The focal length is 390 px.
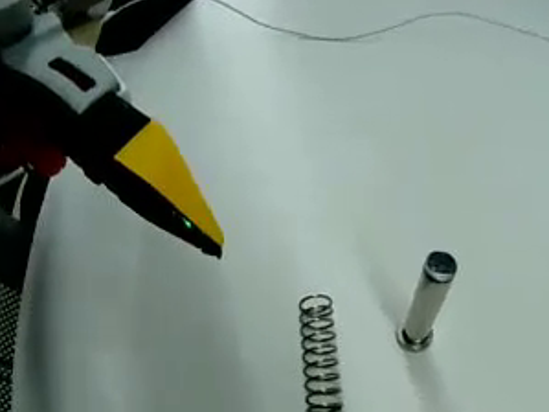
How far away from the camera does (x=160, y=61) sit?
16.14 inches

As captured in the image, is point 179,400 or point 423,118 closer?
point 179,400

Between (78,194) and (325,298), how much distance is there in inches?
7.97

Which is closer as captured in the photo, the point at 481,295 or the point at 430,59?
the point at 481,295

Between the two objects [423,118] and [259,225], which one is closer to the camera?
[259,225]

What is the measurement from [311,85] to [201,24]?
0.253m

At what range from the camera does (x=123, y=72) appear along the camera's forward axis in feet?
1.349

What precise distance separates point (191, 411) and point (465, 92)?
30.8 cm

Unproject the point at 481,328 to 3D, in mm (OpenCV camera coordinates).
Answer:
(97, 56, 156)

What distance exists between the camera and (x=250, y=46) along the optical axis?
396 millimetres

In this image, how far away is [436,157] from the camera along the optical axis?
0.786ft

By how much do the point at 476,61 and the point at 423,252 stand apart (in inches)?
10.14

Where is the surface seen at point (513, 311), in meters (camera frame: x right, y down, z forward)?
(0.116, 0.050, 0.158)

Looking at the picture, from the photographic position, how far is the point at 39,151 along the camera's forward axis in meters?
0.161

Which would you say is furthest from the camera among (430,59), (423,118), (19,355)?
(430,59)

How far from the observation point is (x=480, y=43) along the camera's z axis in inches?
14.42

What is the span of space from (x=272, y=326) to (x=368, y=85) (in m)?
0.223

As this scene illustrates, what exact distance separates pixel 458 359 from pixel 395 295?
0.044m

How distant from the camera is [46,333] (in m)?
0.188

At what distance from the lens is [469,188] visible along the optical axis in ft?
0.714

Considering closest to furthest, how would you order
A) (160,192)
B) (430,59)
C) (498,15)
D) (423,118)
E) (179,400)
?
(160,192)
(179,400)
(423,118)
(430,59)
(498,15)

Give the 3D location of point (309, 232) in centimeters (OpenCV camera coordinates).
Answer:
(1.9, 1.4, 21.0)

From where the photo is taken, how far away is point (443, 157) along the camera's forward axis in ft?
0.783
